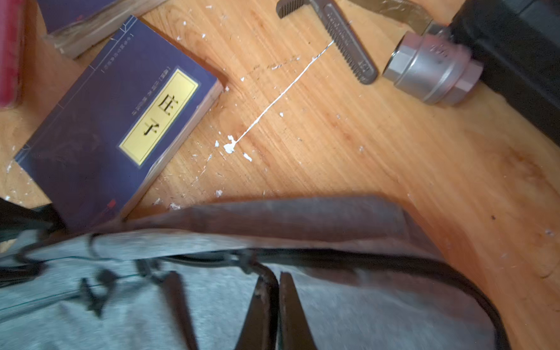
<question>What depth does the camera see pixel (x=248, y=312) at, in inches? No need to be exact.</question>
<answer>The camera sees pixel (x=248, y=312) at a depth of 3 in.</answer>
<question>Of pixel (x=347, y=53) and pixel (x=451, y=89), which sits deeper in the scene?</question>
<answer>Depth comparison of pixel (x=347, y=53) and pixel (x=451, y=89): the farther is pixel (x=347, y=53).</answer>
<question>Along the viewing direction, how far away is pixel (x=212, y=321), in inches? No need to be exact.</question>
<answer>From where the picture was taken, pixel (x=212, y=321) is about 7 in away.</answer>
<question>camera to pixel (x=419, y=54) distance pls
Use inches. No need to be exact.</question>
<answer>Pixel (x=419, y=54) appears at a camera distance of 7 in.</answer>
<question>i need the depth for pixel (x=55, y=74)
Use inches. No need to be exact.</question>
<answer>Seen from the camera, pixel (x=55, y=74) lies at a depth of 9 in.</answer>
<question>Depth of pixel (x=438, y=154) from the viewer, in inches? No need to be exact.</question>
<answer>The z-distance from the camera to pixel (x=438, y=154) is 8 in.</answer>
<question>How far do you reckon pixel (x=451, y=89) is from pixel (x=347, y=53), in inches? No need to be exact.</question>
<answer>Between pixel (x=451, y=89) and pixel (x=347, y=53), the distance is 4 in.</answer>
